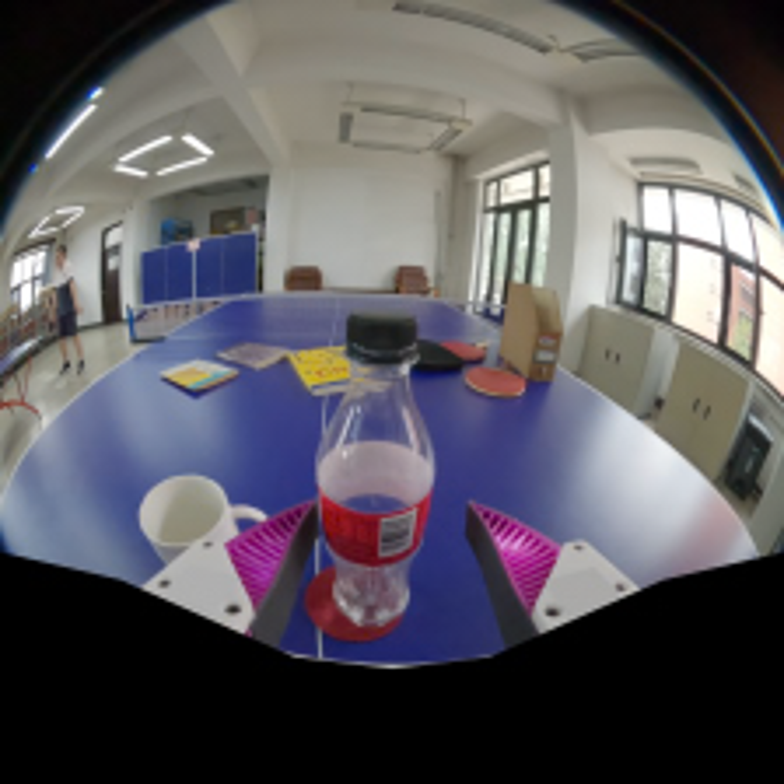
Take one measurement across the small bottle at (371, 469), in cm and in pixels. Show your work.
True span ≈ 5.5 cm
Edge pixels: (316, 469), (432, 469)
Apparent span = 432 - 316 = 116 px
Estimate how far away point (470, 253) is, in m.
5.562
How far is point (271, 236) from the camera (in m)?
5.040
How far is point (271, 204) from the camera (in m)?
4.771
